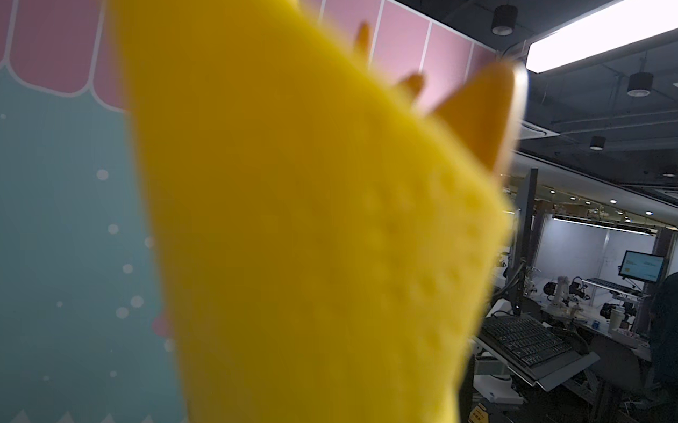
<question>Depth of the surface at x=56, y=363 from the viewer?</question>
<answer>59.2 cm</answer>
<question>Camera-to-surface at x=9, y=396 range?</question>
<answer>58.1 cm</answer>
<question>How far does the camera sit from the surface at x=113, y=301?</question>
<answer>60.4 cm</answer>
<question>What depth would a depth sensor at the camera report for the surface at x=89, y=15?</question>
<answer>55.7 cm</answer>
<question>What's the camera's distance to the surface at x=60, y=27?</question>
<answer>55.0 cm</answer>
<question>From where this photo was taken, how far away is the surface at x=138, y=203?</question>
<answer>59.8 cm</answer>
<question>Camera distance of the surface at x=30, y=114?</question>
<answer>55.2 cm</answer>
